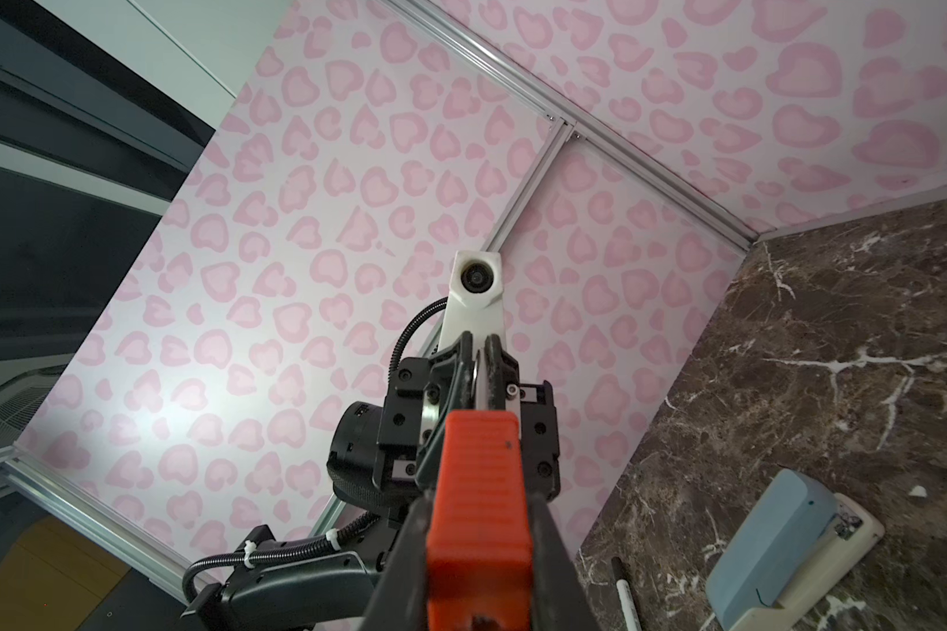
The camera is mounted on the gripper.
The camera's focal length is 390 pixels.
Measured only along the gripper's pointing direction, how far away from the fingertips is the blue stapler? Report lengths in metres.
0.136
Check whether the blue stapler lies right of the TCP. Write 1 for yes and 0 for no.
1
